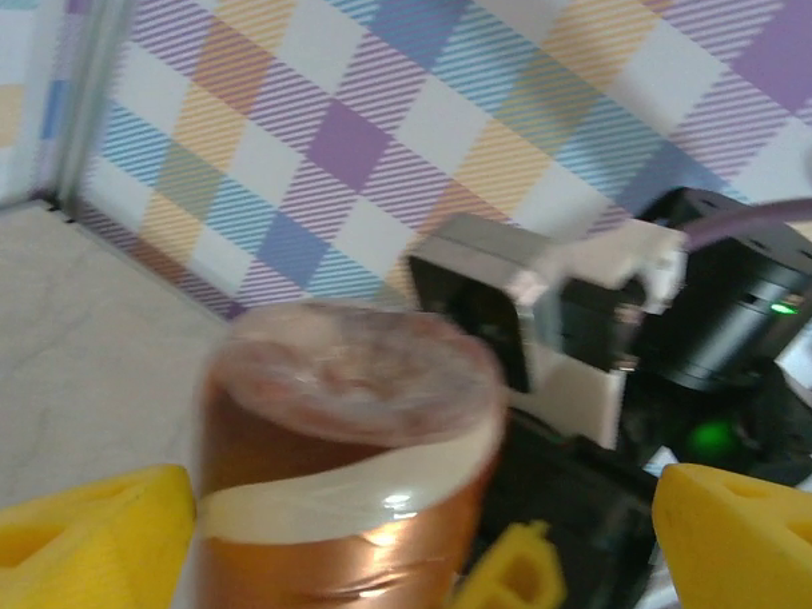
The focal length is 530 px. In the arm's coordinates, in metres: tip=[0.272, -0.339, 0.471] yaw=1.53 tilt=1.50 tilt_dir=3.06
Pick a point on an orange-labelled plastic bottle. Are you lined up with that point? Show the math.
Orange-labelled plastic bottle: pixel (347, 465)
Spot straight below the gripper: (424, 492)
Offset right in the image ~ -0.018 m
Offset up in the image ~ -0.009 m, after correcting for the viewing angle (in raw pixels, the point is above the landing spot)
Image right, in the arm's axes = (cos(yaw), sin(yaw)) = (cos(1.53), sin(1.53)) = (0.041, 0.999)
Image up, in the arm's axes = (-sin(yaw), cos(yaw)) = (-0.999, 0.041)
Move = offset right * image right + offset up * image up = -0.018 * (0.041, 0.999) + (-0.009) * (-0.999, 0.041) = (0.008, -0.018) m
Goal = tip + move = (0.272, -0.339) + (0.008, -0.018) = (0.280, -0.357) m
Length of the move = sqrt(0.008**2 + (-0.018)**2) = 0.01970 m
Lined up (within 0.02 m)? 0.01970 < 0.02, so yes
